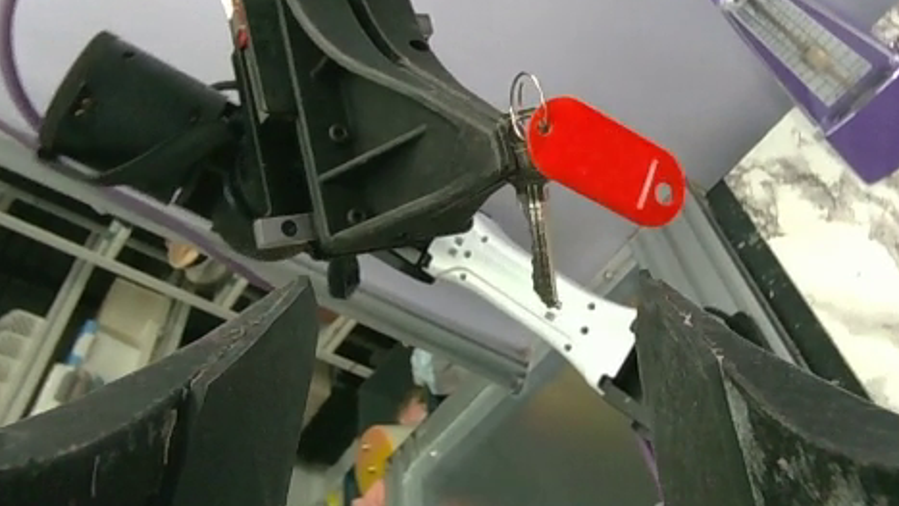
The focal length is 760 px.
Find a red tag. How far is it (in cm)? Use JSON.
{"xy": [584, 151], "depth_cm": 18.4}
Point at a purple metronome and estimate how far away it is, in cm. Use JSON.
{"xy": [878, 108], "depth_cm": 56.5}
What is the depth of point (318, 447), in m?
2.851
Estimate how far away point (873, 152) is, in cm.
58.7
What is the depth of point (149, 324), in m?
2.443
